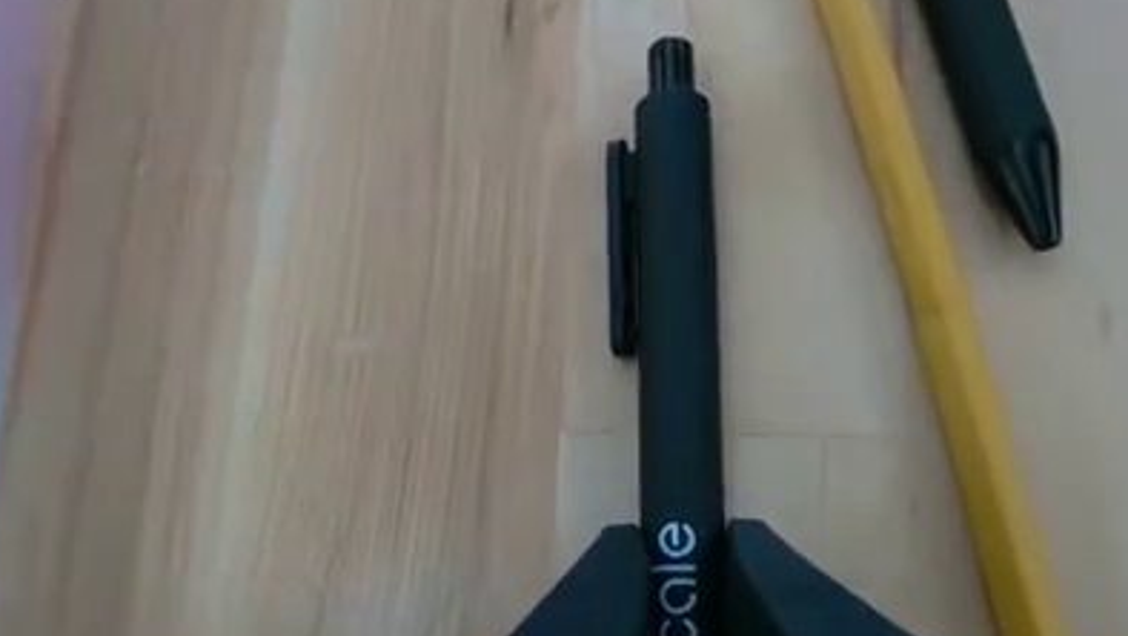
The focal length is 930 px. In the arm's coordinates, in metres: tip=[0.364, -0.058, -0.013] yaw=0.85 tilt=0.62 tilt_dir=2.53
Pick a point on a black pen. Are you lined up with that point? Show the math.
Black pen: at (674, 319)
Where the gripper would land if lowered vertically: (693, 577)
Error right in the image ≈ -0.001 m
Error up in the image ≈ 0.027 m
Image right, in the arm's axes = (cos(yaw), sin(yaw)) = (cos(0.85), sin(0.85)) = (0.660, 0.751)
Image up, in the arm's axes = (-sin(yaw), cos(yaw)) = (-0.751, 0.660)
Move = error right * image right + error up * image up = -0.001 * (0.660, 0.751) + 0.027 * (-0.751, 0.660) = (-0.021, 0.017) m
Target = tip + move = (0.364, -0.058) + (-0.021, 0.017) = (0.343, -0.041) m
Distance to move = sqrt((-0.021)^2 + 0.017^2) = 0.027 m
Lined up (within 0.02 m)? 0.027 >= 0.02, so no
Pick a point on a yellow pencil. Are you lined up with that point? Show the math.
Yellow pencil: at (934, 350)
Where the gripper would land if lowered vertically: (693, 577)
Error right in the image ≈ 0.028 m
Error up in the image ≈ 0.024 m
Image right, in the arm's axes = (cos(yaw), sin(yaw)) = (cos(0.85), sin(0.85)) = (0.660, 0.751)
Image up, in the arm's axes = (-sin(yaw), cos(yaw)) = (-0.751, 0.660)
Move = error right * image right + error up * image up = 0.028 * (0.660, 0.751) + 0.024 * (-0.751, 0.660) = (0.000, 0.037) m
Target = tip + move = (0.364, -0.058) + (0.000, 0.037) = (0.364, -0.021) m
Distance to move = sqrt(0.000^2 + 0.037^2) = 0.037 m
Lined up (within 0.02 m)? 0.037 >= 0.02, so no
